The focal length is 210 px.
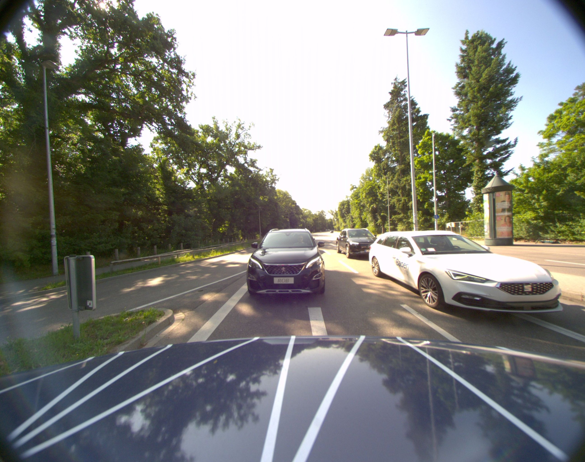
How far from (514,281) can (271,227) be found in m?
62.3

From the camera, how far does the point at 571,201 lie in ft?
46.7

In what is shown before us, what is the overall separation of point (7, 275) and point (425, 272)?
16.6 m

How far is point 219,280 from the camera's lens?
7579 millimetres

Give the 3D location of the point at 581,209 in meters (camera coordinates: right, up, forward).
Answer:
(19.90, 1.65, 14.18)

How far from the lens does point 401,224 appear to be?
38.4 m

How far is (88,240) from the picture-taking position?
44.0 ft

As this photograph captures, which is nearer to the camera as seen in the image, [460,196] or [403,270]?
[403,270]

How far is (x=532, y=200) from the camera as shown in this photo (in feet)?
58.3

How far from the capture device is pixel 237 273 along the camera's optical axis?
8.58 metres

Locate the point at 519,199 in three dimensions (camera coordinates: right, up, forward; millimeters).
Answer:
(18207, 2743, 16531)

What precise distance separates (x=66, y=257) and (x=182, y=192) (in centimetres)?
1216

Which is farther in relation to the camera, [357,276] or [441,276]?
[357,276]

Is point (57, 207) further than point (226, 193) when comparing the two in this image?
No

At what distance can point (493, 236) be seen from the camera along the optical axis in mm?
15276

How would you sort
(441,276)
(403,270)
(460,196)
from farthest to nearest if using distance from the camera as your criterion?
(460,196) → (403,270) → (441,276)

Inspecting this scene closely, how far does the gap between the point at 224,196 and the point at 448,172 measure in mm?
32093

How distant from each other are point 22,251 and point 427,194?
40.4m

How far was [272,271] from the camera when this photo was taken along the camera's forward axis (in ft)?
13.6

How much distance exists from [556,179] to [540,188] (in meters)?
1.08

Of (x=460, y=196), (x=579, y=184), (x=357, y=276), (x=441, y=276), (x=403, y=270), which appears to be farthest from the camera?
(x=460, y=196)

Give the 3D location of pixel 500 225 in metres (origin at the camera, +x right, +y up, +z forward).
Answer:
(15.14, 0.59, 15.04)

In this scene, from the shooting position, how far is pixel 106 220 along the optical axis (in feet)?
44.1
